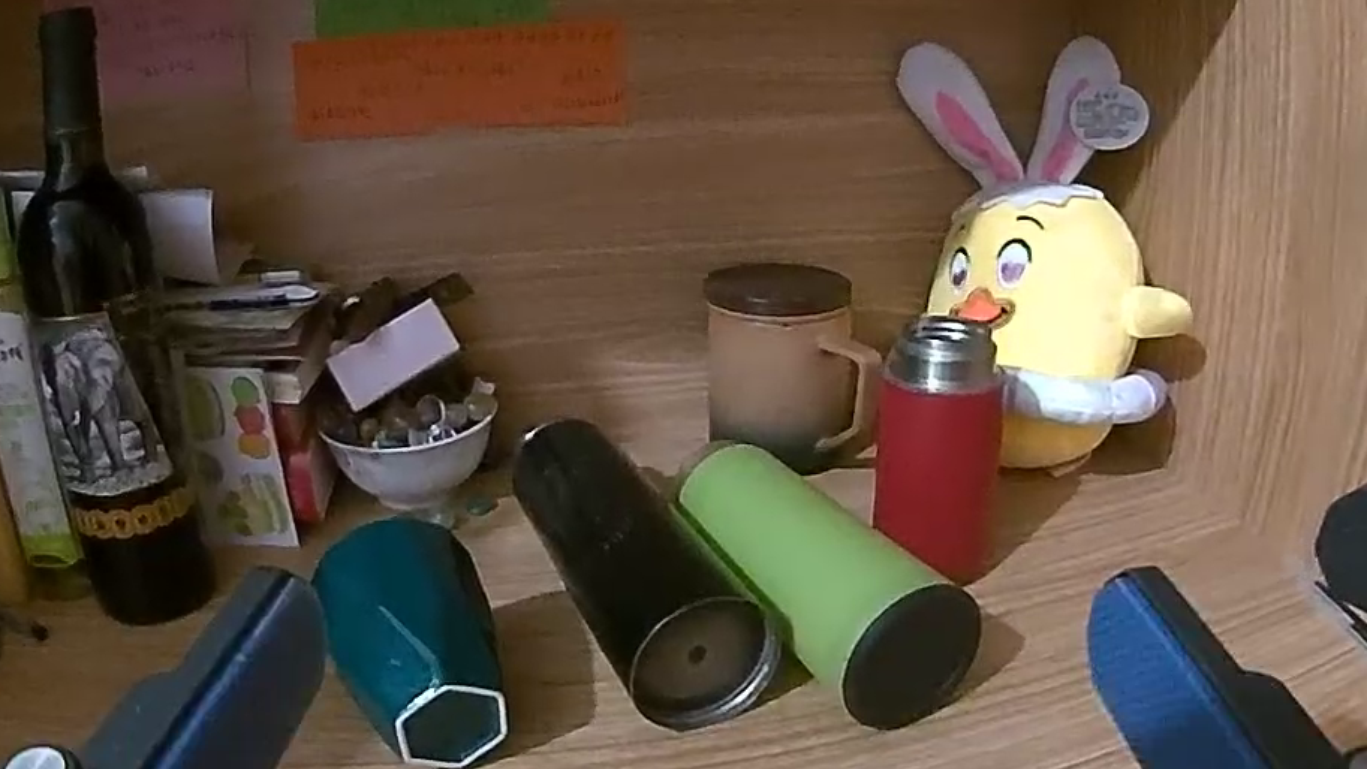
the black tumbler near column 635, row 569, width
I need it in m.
0.059m
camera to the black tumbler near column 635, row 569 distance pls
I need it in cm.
36.1cm
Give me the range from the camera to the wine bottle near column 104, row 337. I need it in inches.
13.6in
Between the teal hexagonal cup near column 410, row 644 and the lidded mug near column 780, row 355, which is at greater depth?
the lidded mug
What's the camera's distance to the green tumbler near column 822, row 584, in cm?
35.1cm
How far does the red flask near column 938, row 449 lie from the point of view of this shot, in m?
0.414m
